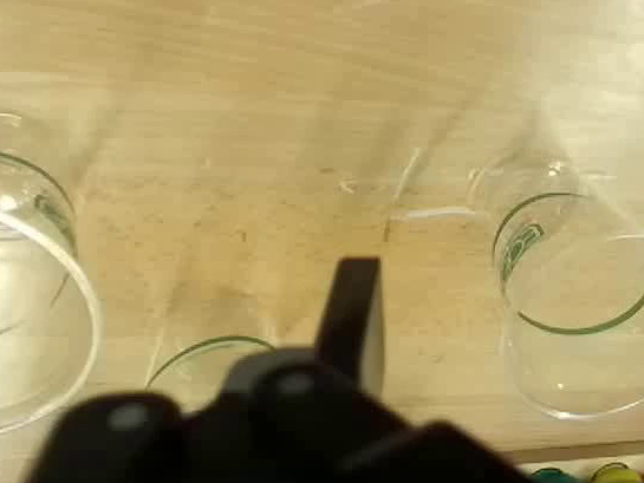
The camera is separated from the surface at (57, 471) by 4 inches.
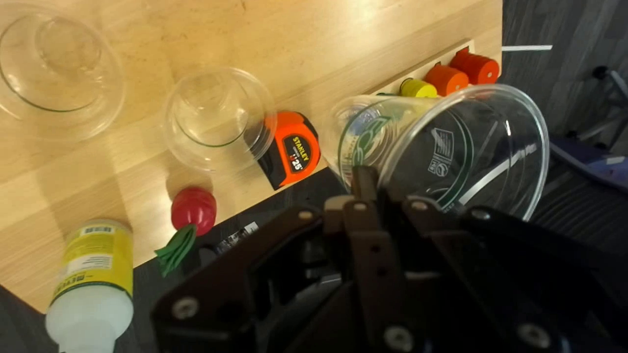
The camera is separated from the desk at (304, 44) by 16 inches.
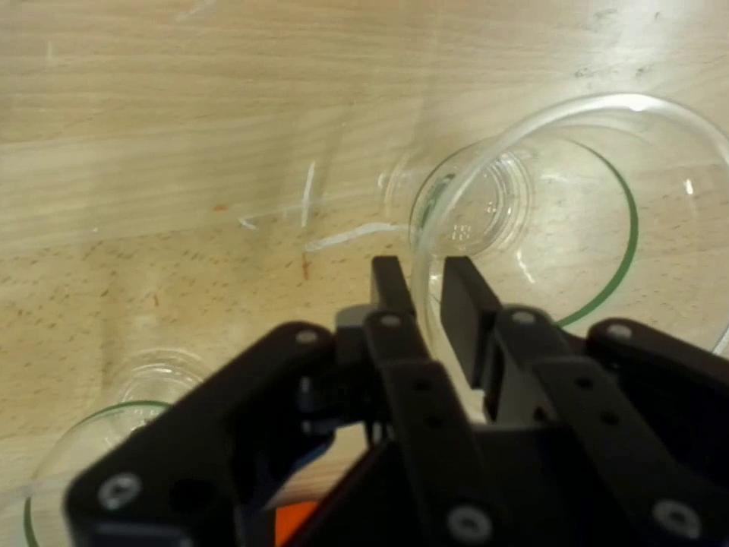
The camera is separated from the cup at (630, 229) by 11 inches.
